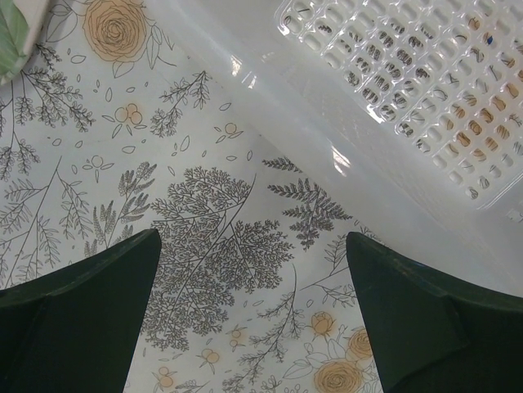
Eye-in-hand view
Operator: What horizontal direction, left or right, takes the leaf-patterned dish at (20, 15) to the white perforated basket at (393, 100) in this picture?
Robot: right
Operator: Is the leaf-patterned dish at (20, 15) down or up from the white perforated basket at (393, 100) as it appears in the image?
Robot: up
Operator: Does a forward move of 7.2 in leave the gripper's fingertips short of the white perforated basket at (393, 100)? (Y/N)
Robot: N
